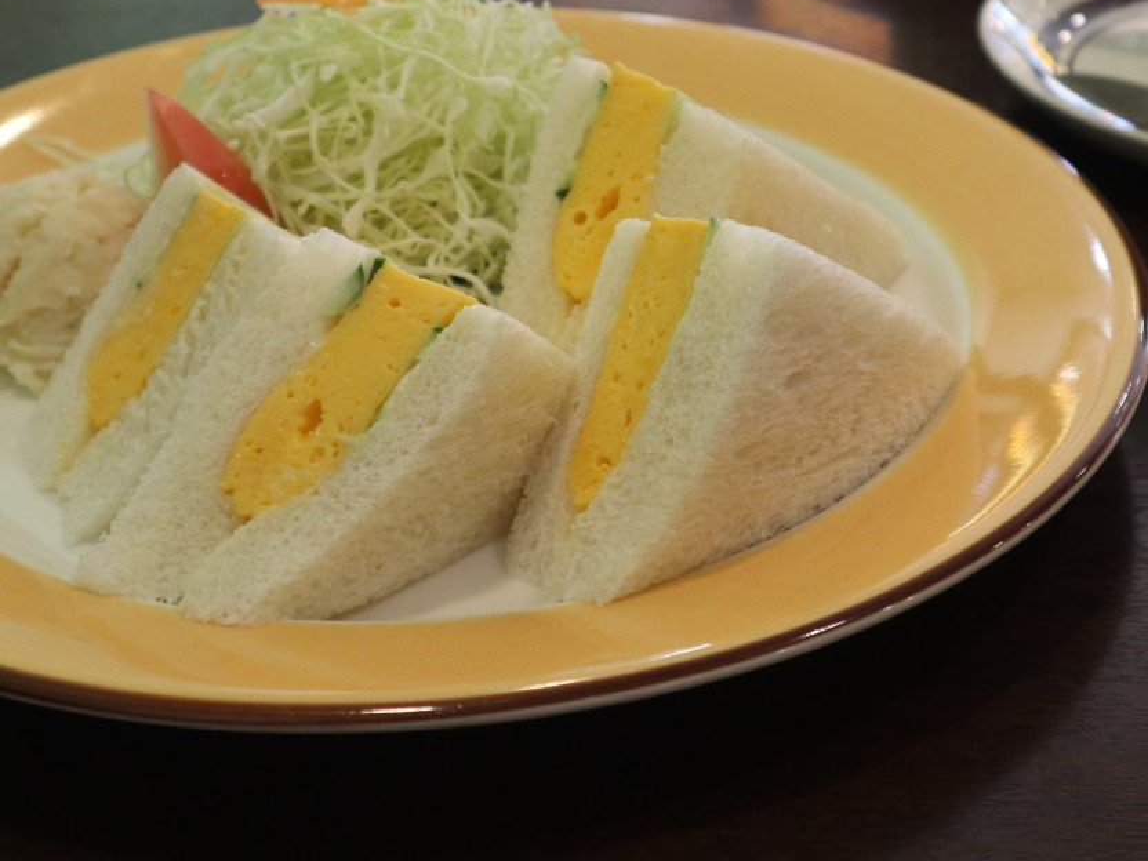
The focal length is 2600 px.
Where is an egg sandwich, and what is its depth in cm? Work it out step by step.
Pixel: (335, 447)
Endpoints: (106, 591), (522, 329)
Size in the image = sqrt((522 - 106)**2 + (591 - 329)**2) = 492 px
Physical size ~ 10.4 cm
Distance = focal length * physical size / size in the image = 2600 * 10.4 / 492 = 55.0 cm
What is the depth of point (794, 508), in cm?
54.1
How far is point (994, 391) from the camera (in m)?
0.566
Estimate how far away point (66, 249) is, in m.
0.606
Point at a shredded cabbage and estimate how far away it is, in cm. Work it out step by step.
Pixel: (391, 119)
Endpoints: (184, 80), (531, 148)
Size in the image = sqrt((531 - 184)**2 + (148 - 80)**2) = 354 px
Physical size ~ 9.1 cm
Distance = focal length * physical size / size in the image = 2600 * 9.1 / 354 = 66.8 cm
